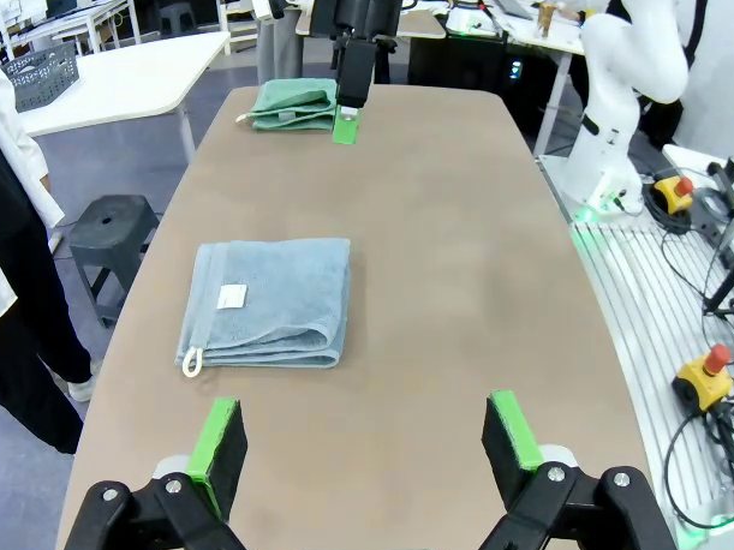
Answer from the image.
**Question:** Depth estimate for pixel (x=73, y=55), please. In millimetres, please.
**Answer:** It's about 1005 mm away.

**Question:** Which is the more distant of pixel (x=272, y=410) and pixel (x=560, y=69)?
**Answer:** My answer is pixel (x=560, y=69).

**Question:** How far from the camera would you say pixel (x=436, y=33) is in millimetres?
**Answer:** Pixel (x=436, y=33) sits about 1365 mm away.

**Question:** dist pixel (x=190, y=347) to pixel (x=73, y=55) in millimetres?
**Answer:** Just about 1185 mm.

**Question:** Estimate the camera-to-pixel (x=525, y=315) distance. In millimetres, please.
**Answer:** Close to 495 mm.

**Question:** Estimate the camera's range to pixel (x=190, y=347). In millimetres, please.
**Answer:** It's about 439 mm away.

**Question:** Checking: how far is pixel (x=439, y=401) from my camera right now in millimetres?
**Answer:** Roughly 419 mm from the viewpoint.

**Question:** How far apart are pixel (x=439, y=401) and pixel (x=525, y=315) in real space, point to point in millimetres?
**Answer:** It's about 160 mm.

